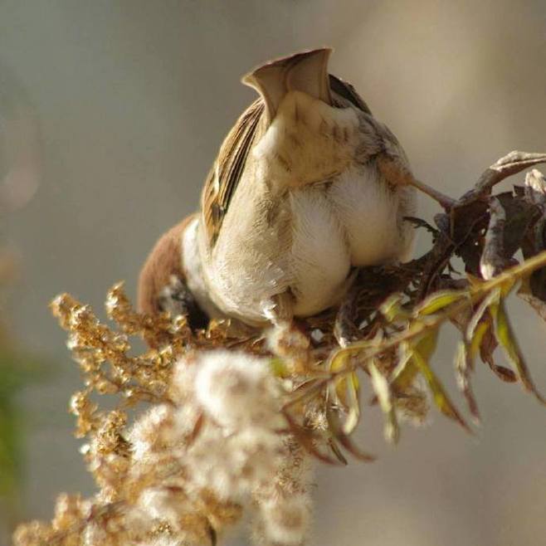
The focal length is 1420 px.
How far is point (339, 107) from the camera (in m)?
0.429
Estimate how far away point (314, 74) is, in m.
0.411
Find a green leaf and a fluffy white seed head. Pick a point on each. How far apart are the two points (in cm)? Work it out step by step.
Green leaf: at (439, 392), depth ≈ 32.6 cm
Fluffy white seed head: at (236, 390), depth ≈ 30.2 cm
Gap across the image ≈ 4.6 cm
Depth gap = 32.6 - 30.2 = 2.4 cm
Straight-line distance = √(gap across the image² + depth gap²) = √(4.6² + 2.4²) = 5.2 cm
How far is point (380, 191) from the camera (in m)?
0.434
